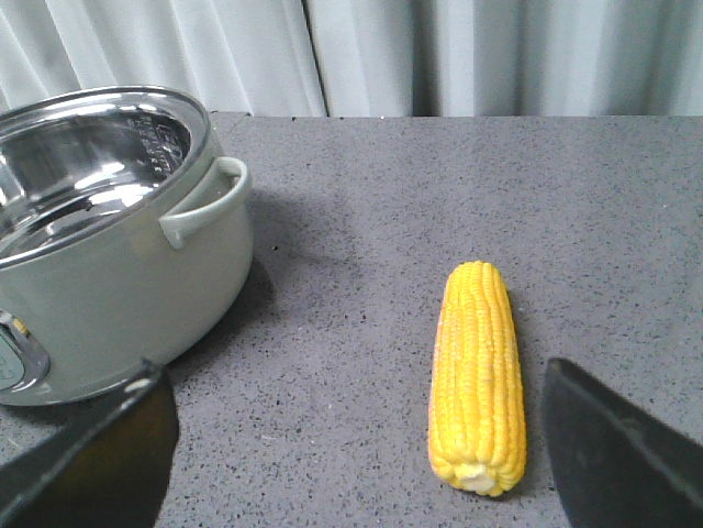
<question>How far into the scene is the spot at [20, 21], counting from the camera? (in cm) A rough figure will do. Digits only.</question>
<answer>74</answer>
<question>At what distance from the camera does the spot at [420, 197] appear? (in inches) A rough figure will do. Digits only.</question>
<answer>20</answer>
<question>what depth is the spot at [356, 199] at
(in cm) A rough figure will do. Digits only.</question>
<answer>53</answer>
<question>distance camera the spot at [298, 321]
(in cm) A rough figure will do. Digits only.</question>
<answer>41</answer>
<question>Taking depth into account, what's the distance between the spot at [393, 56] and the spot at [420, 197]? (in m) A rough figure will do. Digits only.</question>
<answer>0.20</answer>
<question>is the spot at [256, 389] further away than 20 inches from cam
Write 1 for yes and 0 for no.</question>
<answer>0</answer>
